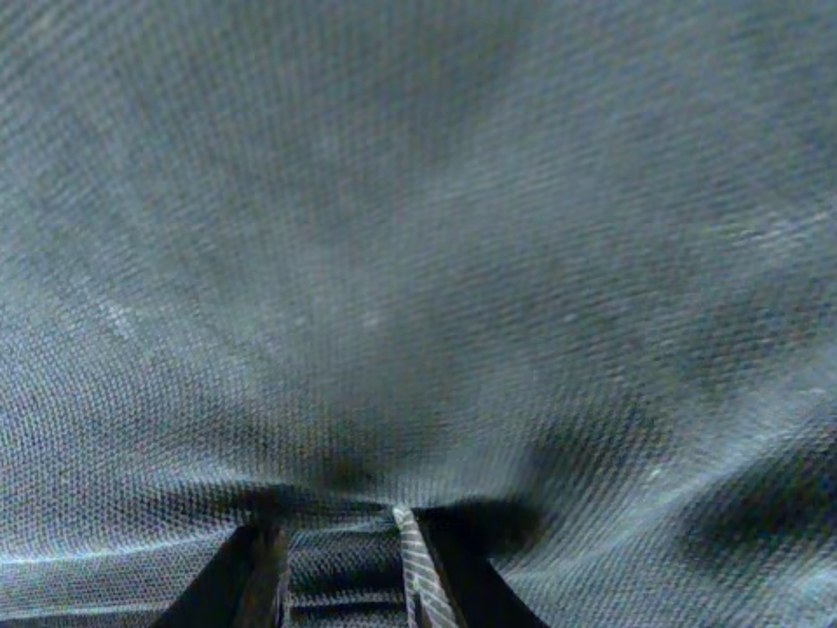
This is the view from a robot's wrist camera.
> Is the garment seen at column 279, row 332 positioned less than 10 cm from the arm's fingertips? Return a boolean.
True
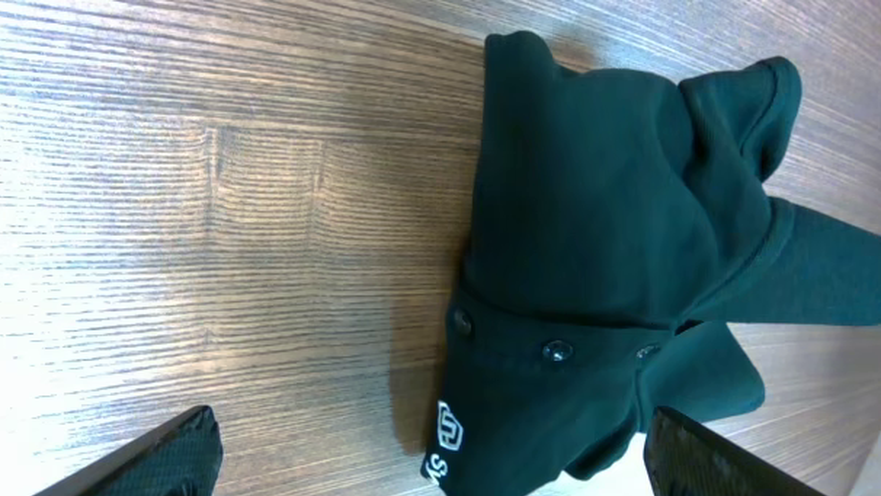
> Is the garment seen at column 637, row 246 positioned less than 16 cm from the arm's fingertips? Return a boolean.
True
